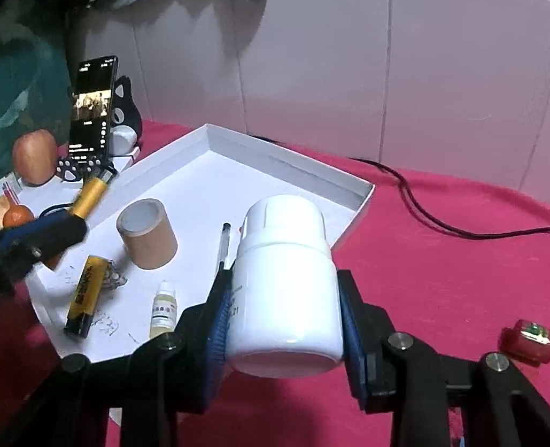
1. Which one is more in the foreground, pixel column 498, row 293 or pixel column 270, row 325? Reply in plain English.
Pixel column 270, row 325 is the nearer one.
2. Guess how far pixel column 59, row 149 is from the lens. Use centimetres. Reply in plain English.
About 50.0 cm from the camera.
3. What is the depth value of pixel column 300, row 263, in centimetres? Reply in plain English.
Pixel column 300, row 263 sits about 9.9 cm away.
